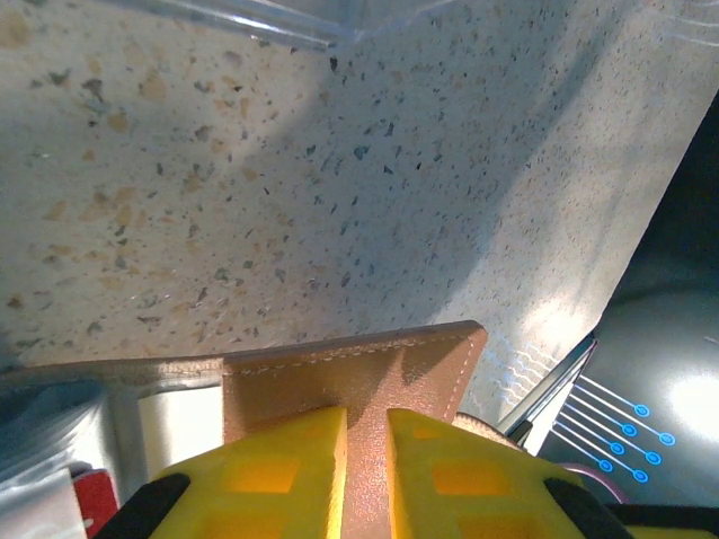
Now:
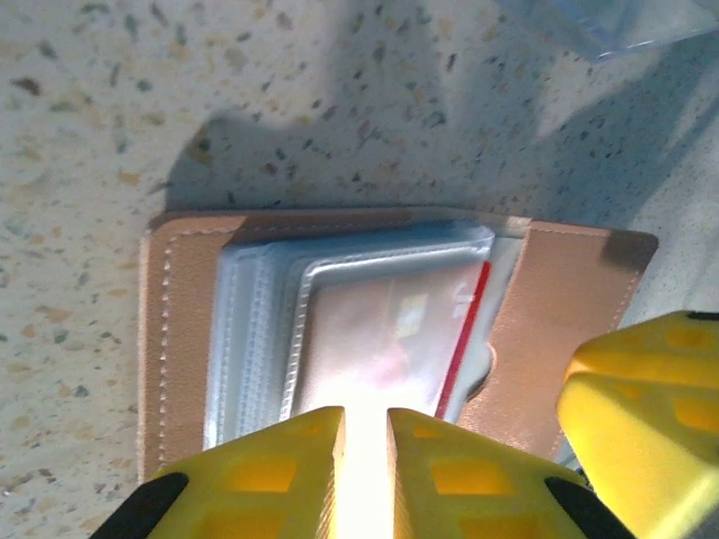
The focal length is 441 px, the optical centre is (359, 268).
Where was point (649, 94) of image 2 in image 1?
[468, 77]
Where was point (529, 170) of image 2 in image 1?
[260, 223]
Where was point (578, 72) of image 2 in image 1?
[309, 68]
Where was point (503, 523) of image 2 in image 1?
on the gripper
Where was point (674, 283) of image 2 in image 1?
[566, 264]
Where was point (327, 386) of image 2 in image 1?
out of view
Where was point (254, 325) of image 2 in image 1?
out of view
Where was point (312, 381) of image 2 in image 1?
out of view
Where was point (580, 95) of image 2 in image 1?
[329, 100]
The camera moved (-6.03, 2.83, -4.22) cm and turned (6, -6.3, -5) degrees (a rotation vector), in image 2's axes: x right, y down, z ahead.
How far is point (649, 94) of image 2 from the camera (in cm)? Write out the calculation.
In image 1: (468, 77)
Lens distortion: small
Without the rotation = (468, 77) rotated by (-6, 6.3, 5) degrees = (530, 136)
Parallax in x = 530 - 649 = -119 px
Pixels from centre = 530 - 359 = 171 px
Depth = (focal length * move right - pixels from centre * move ahead) / parallax = (441 * (-6.03) - 171 * (-4.22)) / (-119) = (-2659.23 - (-721.62)) / (-119) = -1937.61 / (-119) = 16.3 cm
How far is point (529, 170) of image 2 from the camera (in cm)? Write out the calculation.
In image 1: (260, 223)
Lens distortion: small
Without the rotation = (260, 223) rotated by (-6, 6.3, 5) degrees = (312, 264)
Parallax in x = 312 - 529 = -217 px
Pixels from centre = 312 - 359 = -47 px
Depth = (focal length * move right - pixels from centre * move ahead) / parallax = (441 * (-6.03) - (-47) * (-4.22)) / (-217) = (-2659.23 - 198.34) / (-217) = -2857.57 / (-217) = 13.2 cm
